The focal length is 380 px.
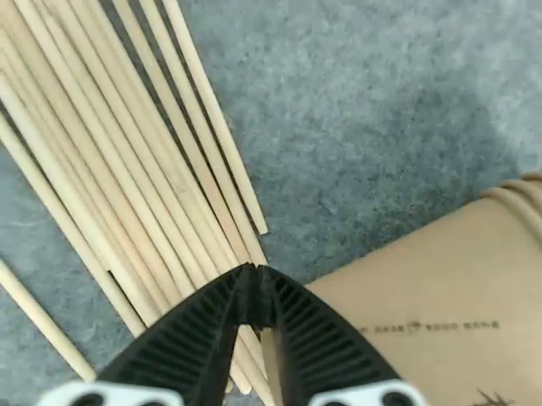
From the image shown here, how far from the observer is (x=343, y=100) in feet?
0.528

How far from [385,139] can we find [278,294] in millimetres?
86

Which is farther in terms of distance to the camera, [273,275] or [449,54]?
[449,54]

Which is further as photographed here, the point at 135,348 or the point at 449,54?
the point at 449,54

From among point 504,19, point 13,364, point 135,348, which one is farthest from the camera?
point 13,364

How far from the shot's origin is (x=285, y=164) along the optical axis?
0.540ft

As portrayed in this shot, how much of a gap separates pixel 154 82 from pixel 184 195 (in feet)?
0.159

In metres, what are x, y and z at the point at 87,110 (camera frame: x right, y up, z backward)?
(-0.080, 0.038, -0.159)

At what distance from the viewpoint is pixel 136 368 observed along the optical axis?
3.20 inches

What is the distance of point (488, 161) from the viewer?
6.28 inches

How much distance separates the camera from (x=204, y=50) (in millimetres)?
161

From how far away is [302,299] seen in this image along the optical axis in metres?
0.109

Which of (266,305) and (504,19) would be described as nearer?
(266,305)

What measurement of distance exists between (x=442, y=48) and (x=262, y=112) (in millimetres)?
78

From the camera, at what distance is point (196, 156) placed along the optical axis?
16.1 cm

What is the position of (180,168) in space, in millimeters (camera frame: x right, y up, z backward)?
(-42, 15, -161)

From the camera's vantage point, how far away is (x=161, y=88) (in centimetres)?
15.9

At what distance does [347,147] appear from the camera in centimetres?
16.3

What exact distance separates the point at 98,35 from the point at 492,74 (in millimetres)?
162

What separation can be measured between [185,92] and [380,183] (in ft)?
0.296

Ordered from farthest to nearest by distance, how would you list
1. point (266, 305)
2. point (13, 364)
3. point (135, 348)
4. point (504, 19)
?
point (13, 364) → point (504, 19) → point (266, 305) → point (135, 348)

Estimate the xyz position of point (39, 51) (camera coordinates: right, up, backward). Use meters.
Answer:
(-0.100, 0.063, -0.157)

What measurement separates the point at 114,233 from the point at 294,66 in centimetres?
10.4
